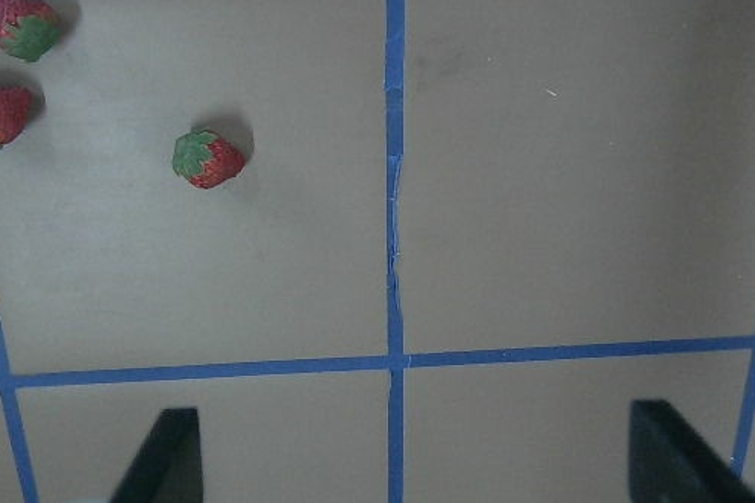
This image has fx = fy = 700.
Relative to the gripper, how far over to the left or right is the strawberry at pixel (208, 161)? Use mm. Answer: Looks like 91 millimeters to the left.
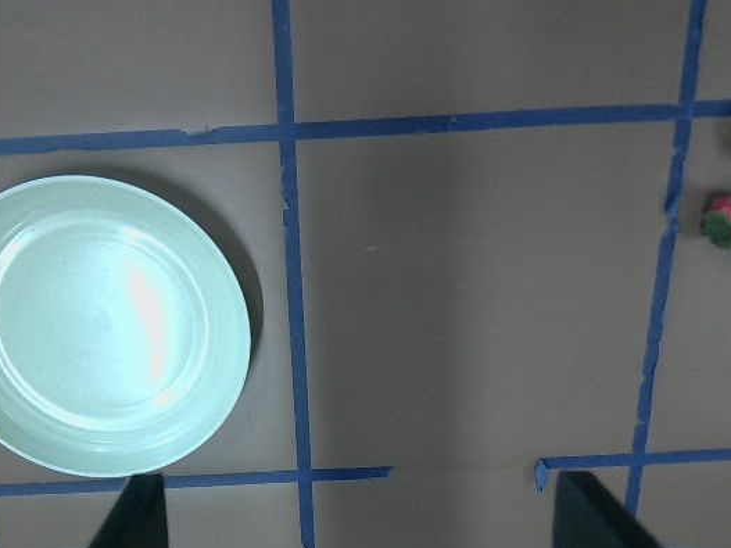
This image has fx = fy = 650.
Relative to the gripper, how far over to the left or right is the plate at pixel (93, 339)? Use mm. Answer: Looks like 159 millimeters to the left.
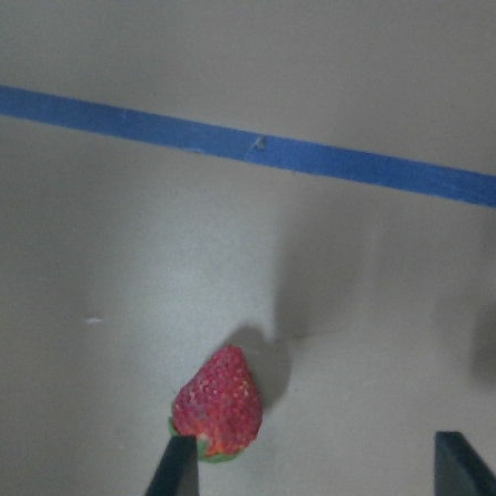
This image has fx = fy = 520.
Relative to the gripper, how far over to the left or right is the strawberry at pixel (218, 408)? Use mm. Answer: Looks like 31 millimeters to the left.
